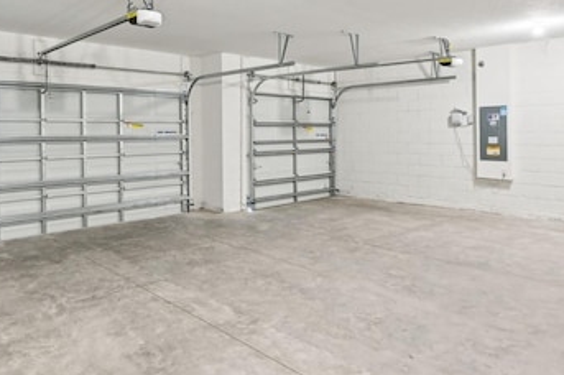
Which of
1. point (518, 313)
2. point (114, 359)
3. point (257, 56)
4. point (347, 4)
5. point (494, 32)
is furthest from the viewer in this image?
point (257, 56)

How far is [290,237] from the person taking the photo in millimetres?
5367

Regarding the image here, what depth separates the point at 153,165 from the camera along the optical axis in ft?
20.9

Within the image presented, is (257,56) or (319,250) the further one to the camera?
(257,56)

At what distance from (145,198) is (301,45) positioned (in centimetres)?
327

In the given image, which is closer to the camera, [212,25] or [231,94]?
[212,25]

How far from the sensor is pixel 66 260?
4.11 metres

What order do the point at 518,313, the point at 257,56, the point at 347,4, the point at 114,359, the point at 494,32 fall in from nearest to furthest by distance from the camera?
the point at 114,359 < the point at 518,313 < the point at 347,4 < the point at 494,32 < the point at 257,56

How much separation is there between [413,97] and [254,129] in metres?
2.87

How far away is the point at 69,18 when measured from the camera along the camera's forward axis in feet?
13.7

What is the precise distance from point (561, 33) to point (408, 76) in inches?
87.9

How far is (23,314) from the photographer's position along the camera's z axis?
113 inches

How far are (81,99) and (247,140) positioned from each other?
2.76 metres

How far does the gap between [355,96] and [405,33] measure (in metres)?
2.91

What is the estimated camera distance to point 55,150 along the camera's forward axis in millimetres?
5192

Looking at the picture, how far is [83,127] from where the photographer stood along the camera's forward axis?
214 inches

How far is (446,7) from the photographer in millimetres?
4552

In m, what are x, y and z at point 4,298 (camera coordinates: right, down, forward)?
(-2.15, 0.86, 3.12)

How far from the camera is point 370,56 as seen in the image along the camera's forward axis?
729cm

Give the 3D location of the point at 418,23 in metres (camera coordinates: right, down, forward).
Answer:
(1.57, -1.96, 5.19)

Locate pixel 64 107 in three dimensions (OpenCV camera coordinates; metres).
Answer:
(-2.92, -1.07, 5.27)

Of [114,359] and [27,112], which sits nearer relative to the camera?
[114,359]

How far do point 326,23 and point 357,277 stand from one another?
9.43 ft
